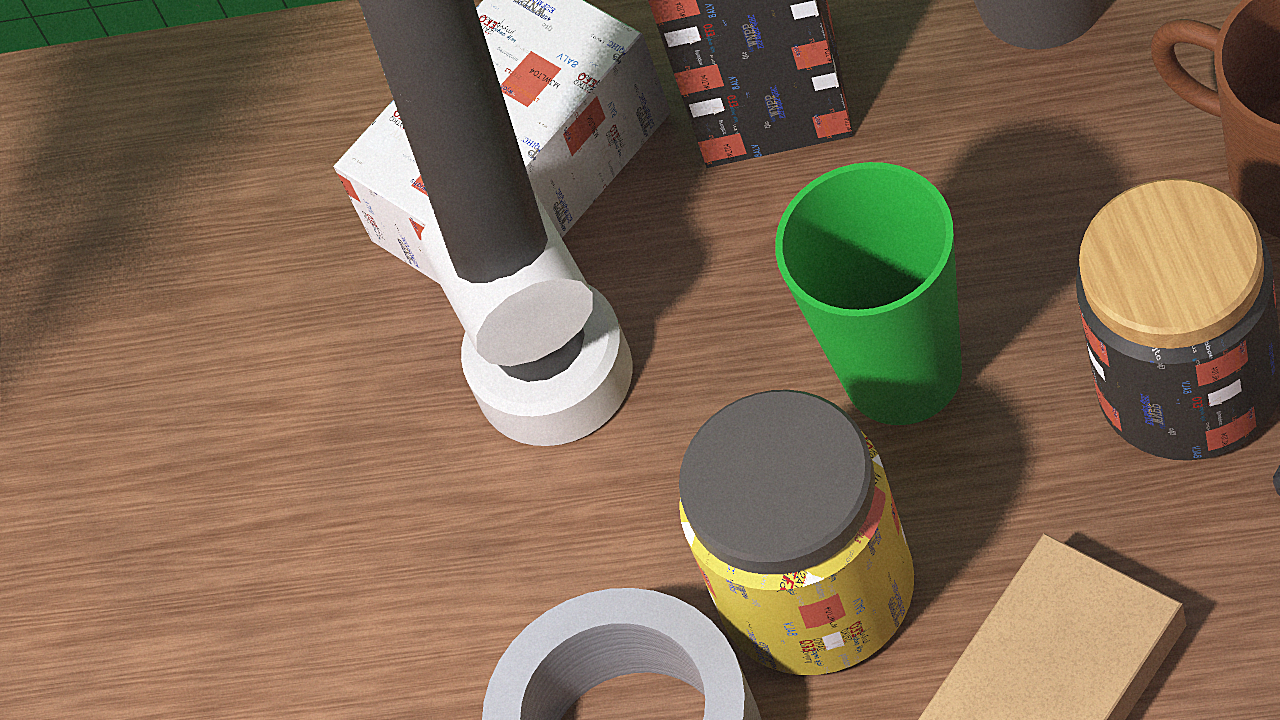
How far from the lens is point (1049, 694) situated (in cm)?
145.6

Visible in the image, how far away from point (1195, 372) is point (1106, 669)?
12.4 cm

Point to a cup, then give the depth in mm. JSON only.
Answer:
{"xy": [873, 263], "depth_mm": 1541}

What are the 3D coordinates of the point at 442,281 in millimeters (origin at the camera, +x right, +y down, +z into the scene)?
(-82, -33, 1521)

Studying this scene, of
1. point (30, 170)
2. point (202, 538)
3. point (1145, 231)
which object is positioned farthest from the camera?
point (30, 170)

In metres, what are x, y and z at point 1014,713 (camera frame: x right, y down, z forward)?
(0.149, 0.141, 1.455)

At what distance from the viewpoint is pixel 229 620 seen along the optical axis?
157.6 cm

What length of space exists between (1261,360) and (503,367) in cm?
32.2

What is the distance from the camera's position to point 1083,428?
1538 millimetres

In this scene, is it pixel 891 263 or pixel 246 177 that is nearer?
pixel 891 263

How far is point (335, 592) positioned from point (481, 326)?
0.503ft

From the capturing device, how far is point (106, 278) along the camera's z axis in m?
1.679

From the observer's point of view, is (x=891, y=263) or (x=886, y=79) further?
(x=886, y=79)

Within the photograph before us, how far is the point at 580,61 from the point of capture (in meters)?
1.604

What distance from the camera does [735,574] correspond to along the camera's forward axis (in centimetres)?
143.7

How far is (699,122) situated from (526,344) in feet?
0.501

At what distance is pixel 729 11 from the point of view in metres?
1.542

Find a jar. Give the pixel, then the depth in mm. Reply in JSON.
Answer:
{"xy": [795, 532], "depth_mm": 1421}

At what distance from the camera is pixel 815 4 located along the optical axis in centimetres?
154.5
